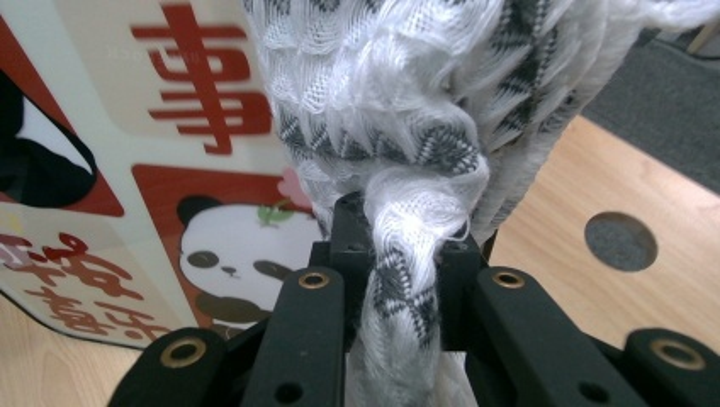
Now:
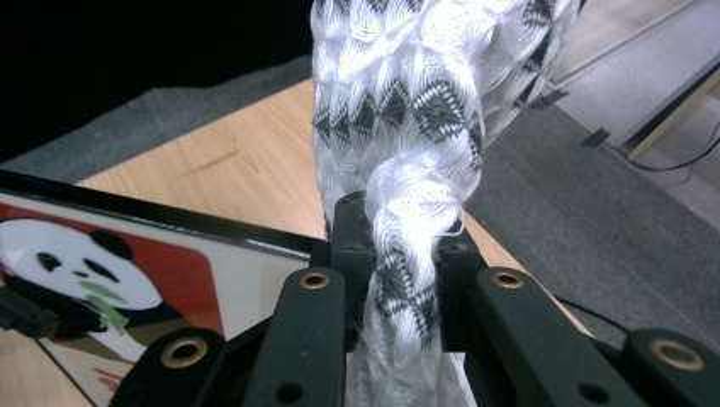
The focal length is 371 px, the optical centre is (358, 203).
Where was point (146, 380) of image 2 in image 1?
on the gripper
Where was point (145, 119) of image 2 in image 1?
hidden
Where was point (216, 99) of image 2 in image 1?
hidden
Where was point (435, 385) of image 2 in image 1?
moved
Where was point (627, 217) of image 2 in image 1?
[693, 117]
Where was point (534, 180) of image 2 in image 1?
hidden
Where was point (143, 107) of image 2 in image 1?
hidden
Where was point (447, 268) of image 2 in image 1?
on the gripper
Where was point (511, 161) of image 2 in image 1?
hidden
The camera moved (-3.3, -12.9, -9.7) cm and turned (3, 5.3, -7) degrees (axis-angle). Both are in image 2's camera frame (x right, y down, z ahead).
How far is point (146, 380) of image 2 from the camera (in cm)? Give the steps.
Match in image 1: it moves with the camera, so can't triangulate
Estimated depth ≈ 5.2 cm
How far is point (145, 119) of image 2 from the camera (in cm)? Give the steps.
Match in image 1: hidden, so can't triangulate
Estimated depth ≈ 132.3 cm
